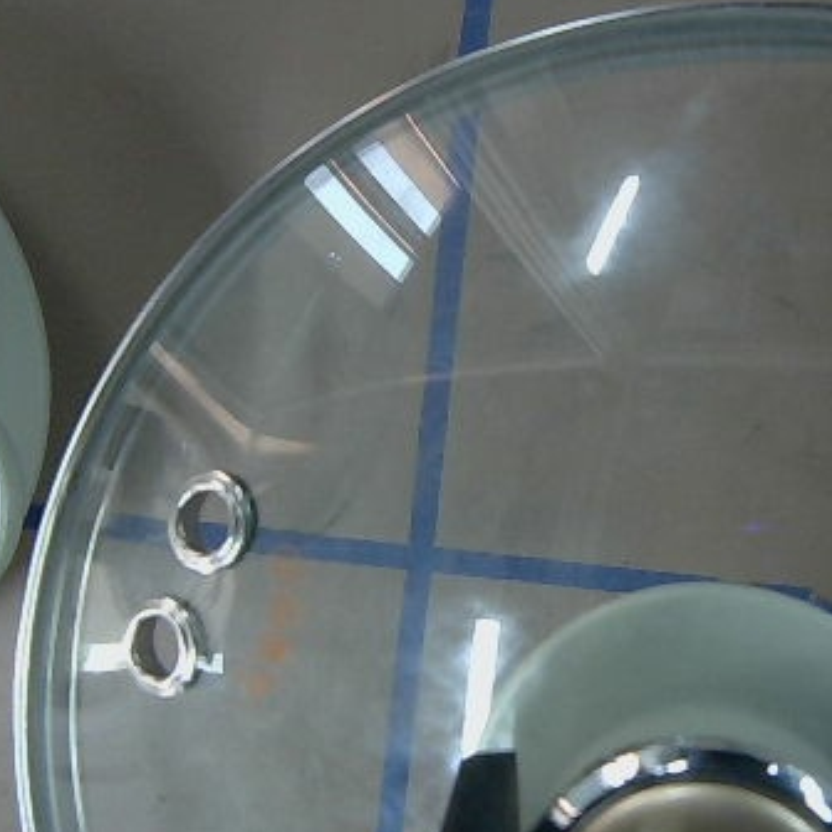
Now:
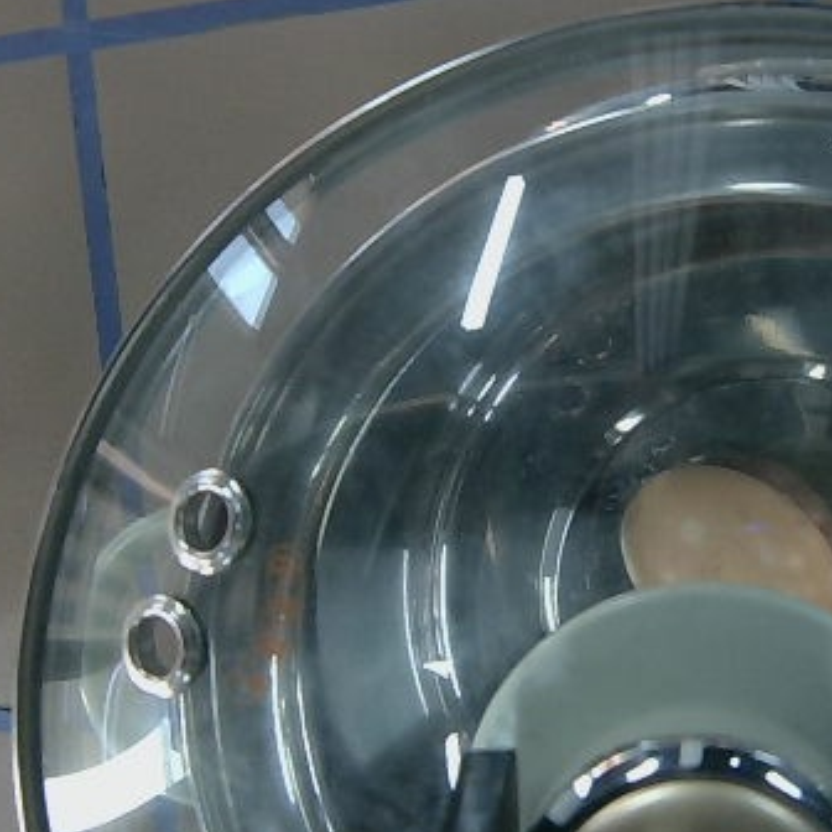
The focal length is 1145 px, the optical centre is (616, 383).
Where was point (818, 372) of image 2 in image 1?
out of view
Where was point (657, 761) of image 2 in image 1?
moved
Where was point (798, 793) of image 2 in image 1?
moved
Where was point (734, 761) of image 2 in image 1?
moved
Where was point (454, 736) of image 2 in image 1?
out of view
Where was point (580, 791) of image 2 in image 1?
moved
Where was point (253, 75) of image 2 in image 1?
out of view
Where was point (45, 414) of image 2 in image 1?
out of view
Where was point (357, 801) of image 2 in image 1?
out of view
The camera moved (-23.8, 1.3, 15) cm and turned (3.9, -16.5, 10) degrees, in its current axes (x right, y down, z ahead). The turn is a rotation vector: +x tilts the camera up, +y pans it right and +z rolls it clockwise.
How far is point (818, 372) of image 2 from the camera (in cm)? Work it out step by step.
Same point in image 1: out of view, so can't triangulate
Depth ≈ 27.7 cm
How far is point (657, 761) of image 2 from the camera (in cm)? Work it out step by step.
Same point in image 1: it moved, so can't triangulate
Depth ≈ 14.5 cm
